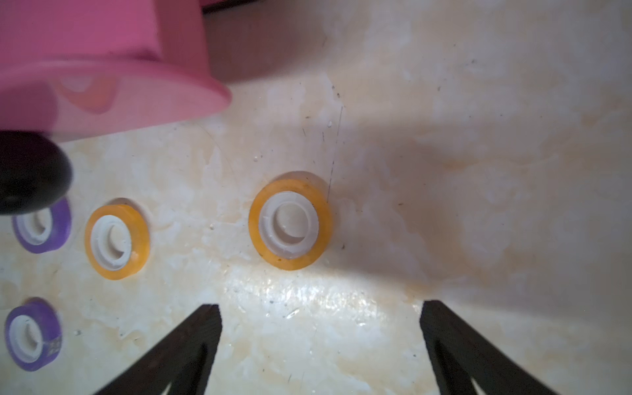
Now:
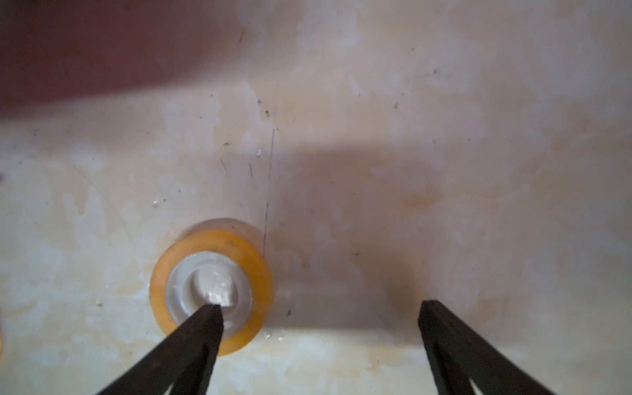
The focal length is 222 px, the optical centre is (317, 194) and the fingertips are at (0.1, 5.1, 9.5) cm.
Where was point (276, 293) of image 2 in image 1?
[335, 231]
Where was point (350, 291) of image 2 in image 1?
[393, 234]
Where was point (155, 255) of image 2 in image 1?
[252, 196]
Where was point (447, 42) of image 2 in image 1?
[484, 38]
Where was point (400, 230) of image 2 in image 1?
[438, 187]
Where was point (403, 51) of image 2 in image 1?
[446, 46]
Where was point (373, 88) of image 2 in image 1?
[421, 75]
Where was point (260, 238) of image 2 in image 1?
[326, 187]
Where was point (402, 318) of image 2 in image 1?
[436, 261]
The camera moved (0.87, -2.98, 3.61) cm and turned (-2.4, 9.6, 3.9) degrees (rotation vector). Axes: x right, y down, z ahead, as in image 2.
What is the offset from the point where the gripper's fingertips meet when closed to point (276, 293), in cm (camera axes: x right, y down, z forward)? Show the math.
Match in image 1: (335, 231)
Lens distortion: small
Without the rotation = (335, 231) rotated by (2.4, -9.6, -3.9) degrees = (300, 221)
Disparity in y = 221 − 293 = -72 px
Pixels from centre = 221 − 194 = 27 px
Depth = (focal length × move down − pixels from centre × move ahead) / disparity = (222 × (-2.98) − 27 × 3.61) / (-72) = (-661.56 − 97.47) / (-72) = -759.03 / (-72) = 10.5 cm
Right of the camera ≈ -2.0 cm
Down from the camera ≈ 4.4 cm
Offset = (right, down, depth) − fingertips = (-2.0, 4.4, 10.5) − (0.1, 5.1, 9.5) = (-2.1, -0.7, 1.0) cm
If I closed now, would that point be between the fingertips? maybe
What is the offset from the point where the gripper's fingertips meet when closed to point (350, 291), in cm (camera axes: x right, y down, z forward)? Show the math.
Match in image 1: (393, 234)
Lens distortion: small
Without the rotation = (393, 234) rotated by (2.4, -9.6, -3.9) degrees = (355, 219)
Disparity in y = 219 − 291 = -72 px
Pixels from centre = 219 − 194 = 25 px
Depth = (focal length × move down − pixels from centre × move ahead) / disparity = (222 × (-2.98) − 25 × 3.61) / (-72) = (-661.56 − 90.25) / (-72) = -751.81 / (-72) = 10.4 cm
Right of the camera ≈ 1.5 cm
Down from the camera ≈ 4.3 cm
Offset = (right, down, depth) − fingertips = (1.5, 4.3, 10.4) − (0.1, 5.1, 9.5) = (1.4, -0.8, 0.9) cm
If I closed now, would that point be between the fingertips? maybe
